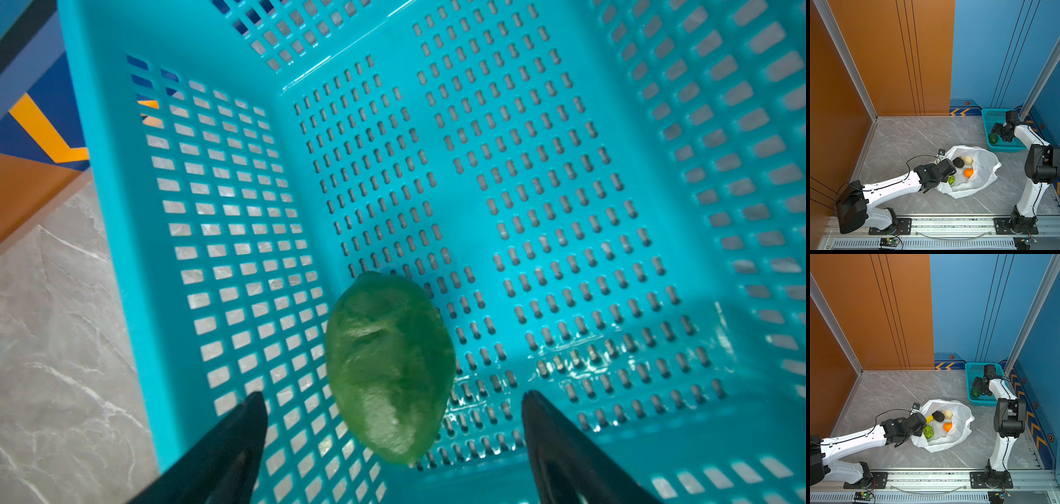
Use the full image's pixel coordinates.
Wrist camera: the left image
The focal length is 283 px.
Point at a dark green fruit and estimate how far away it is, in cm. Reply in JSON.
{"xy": [388, 366], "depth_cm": 12.5}
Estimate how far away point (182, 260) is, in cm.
12.3
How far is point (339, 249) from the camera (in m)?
0.197
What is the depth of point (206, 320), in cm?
12.3
